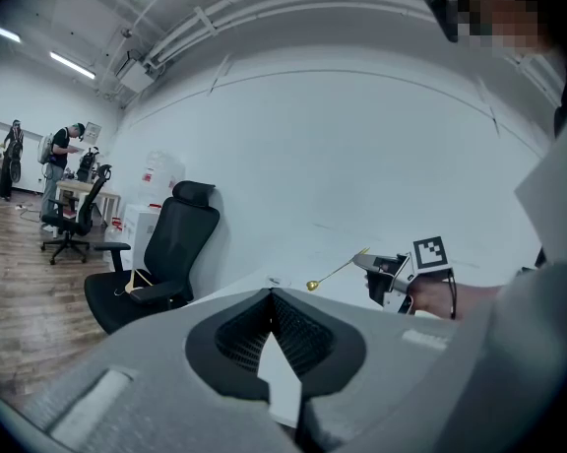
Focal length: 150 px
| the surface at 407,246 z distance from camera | 0.618 m |
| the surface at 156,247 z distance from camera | 0.816 m |
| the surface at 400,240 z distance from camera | 0.630 m |
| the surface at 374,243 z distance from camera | 0.667 m |
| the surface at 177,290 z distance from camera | 0.567 m |
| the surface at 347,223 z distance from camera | 0.708 m |
